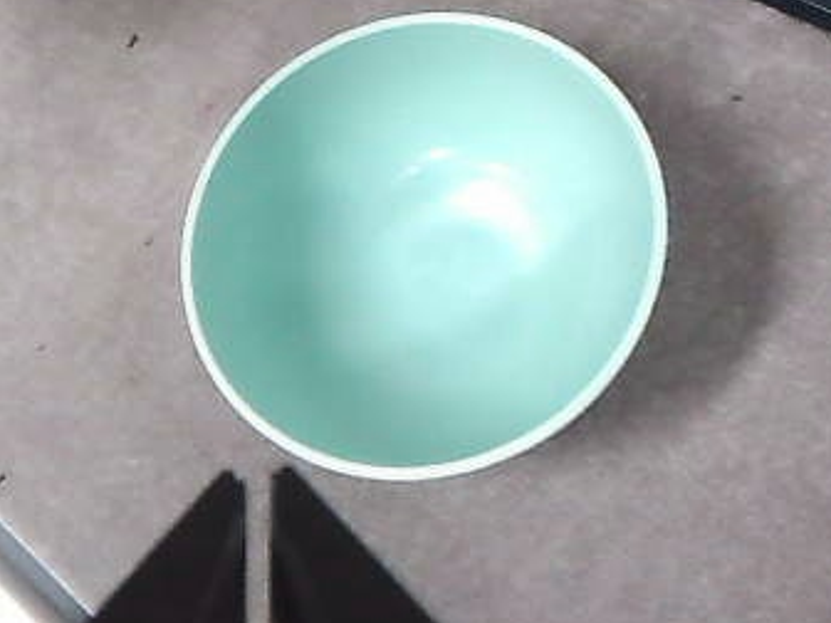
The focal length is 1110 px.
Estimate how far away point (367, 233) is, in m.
0.33
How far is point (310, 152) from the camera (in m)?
0.32
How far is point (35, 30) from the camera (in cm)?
41.4
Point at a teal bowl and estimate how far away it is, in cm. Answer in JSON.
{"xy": [426, 223], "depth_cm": 32.8}
